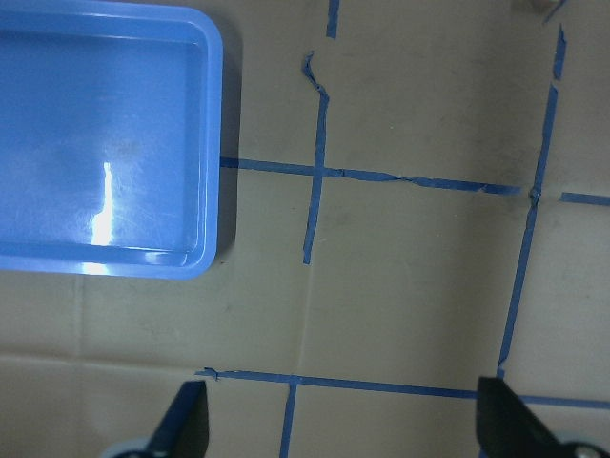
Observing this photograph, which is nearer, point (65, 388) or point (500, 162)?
point (500, 162)

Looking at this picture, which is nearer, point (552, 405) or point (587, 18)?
point (587, 18)

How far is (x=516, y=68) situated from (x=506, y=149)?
0.083 metres

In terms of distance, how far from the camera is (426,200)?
0.480 metres

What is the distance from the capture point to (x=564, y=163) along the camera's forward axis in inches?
18.79

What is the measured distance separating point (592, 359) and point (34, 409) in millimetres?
653

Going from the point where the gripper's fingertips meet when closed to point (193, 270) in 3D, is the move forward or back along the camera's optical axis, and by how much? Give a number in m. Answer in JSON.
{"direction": "forward", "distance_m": 0.295}

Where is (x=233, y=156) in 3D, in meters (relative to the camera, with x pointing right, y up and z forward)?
(-0.078, 0.077, 0.467)

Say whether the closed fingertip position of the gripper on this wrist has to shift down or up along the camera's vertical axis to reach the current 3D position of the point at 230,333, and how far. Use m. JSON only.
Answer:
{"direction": "down", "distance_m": 0.060}

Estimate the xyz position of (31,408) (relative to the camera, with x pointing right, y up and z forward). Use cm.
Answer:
(-31.9, -20.9, 51.1)

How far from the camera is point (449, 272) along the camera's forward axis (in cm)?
49.5

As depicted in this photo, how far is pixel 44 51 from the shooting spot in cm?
44.4

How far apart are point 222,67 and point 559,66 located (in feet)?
1.144

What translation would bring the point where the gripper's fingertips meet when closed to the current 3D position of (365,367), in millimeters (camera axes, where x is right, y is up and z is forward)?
(56, -103, 352)

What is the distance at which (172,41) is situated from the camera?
0.445m

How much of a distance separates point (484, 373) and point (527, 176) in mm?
231

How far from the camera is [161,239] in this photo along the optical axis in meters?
0.480

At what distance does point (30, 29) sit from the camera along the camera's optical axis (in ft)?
1.437

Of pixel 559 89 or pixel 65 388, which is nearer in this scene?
pixel 559 89

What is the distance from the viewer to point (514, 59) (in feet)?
1.501

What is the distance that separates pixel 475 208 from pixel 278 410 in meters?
0.321

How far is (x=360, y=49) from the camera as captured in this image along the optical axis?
45.2 centimetres

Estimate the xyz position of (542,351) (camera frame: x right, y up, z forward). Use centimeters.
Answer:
(27.4, -14.2, 51.4)

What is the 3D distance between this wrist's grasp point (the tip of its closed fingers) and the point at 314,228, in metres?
0.328

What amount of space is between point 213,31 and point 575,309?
49.0 cm
